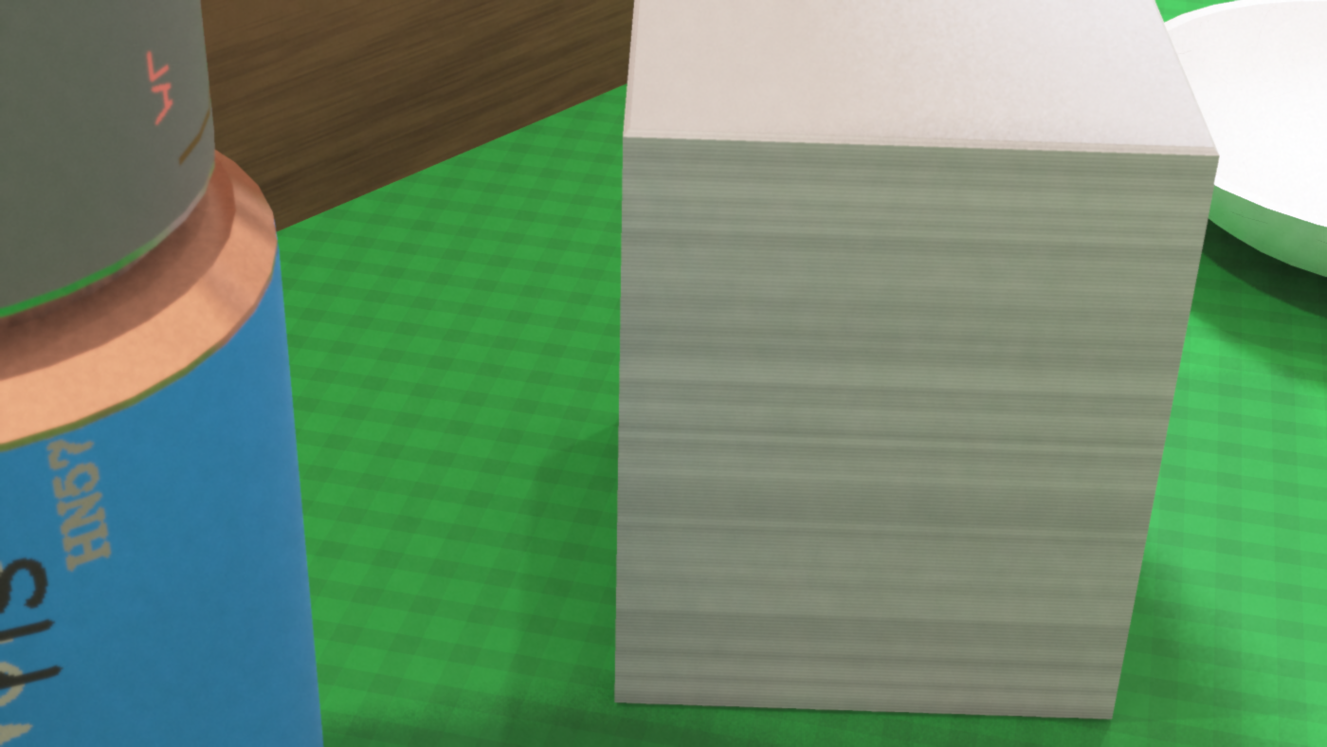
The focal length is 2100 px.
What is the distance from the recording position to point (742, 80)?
28.0cm

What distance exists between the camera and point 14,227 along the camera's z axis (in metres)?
0.19

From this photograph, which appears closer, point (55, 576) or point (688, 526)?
point (55, 576)

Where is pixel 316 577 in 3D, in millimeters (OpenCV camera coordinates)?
(-57, 34, 345)

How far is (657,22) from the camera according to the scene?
0.29 m

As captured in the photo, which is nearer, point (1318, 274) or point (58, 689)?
point (58, 689)

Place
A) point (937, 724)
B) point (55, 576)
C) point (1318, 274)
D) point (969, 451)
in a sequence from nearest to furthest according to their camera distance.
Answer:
point (55, 576)
point (969, 451)
point (937, 724)
point (1318, 274)

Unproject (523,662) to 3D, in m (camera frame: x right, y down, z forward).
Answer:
(-0.022, 0.045, 0.329)

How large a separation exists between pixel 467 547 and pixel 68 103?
0.17 meters

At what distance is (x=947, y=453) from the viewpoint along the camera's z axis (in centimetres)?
29.4

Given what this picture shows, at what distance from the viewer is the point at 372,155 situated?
450 mm

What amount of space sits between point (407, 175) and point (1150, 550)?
0.19 meters

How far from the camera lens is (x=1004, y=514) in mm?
299

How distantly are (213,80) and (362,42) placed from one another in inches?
1.45

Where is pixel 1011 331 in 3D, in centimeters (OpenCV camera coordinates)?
(4.7, -0.6, 28.2)

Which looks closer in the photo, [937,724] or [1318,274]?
[937,724]

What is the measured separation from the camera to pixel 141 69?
200 mm

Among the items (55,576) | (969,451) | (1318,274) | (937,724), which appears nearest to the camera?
(55,576)

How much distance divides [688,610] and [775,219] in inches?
2.64

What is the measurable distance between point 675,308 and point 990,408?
1.82 inches

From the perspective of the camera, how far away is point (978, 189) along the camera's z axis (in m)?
0.27

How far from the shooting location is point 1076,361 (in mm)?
285

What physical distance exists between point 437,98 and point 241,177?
8.92 inches
